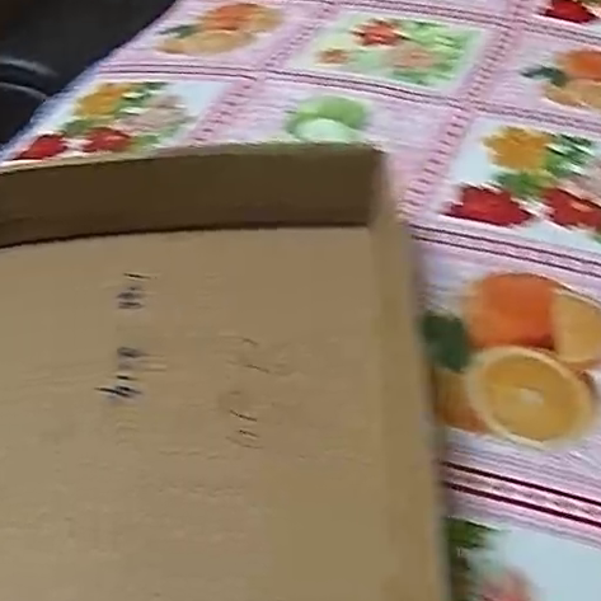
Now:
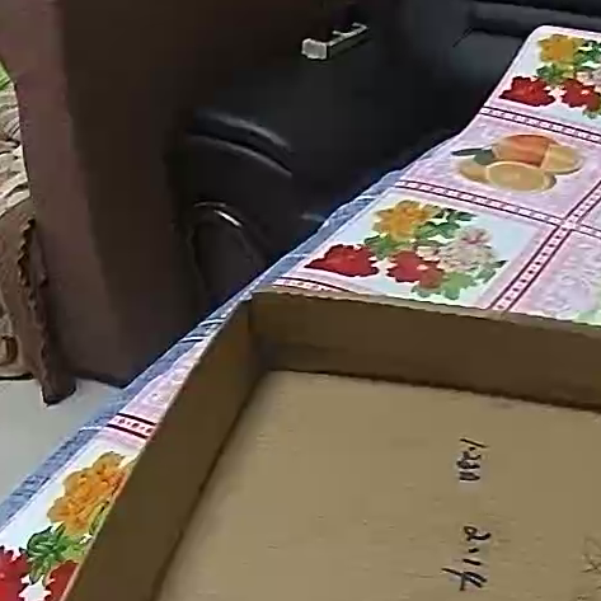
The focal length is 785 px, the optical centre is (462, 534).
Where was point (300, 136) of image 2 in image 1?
[63, 62]
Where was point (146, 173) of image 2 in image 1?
out of view
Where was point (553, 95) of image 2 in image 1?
out of view
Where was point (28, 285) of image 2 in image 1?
out of view
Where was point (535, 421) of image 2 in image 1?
[201, 246]
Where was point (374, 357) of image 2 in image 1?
[50, 220]
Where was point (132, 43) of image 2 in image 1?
out of view
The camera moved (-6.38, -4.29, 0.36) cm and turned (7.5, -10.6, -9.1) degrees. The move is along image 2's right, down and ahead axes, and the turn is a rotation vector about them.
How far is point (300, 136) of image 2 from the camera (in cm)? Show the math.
In image 1: (63, 62)
Lens distortion: too large to triangulate
Depth ≈ 117.8 cm
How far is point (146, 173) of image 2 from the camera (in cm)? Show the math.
In image 1: out of view, so can't triangulate
Depth ≈ 123.9 cm
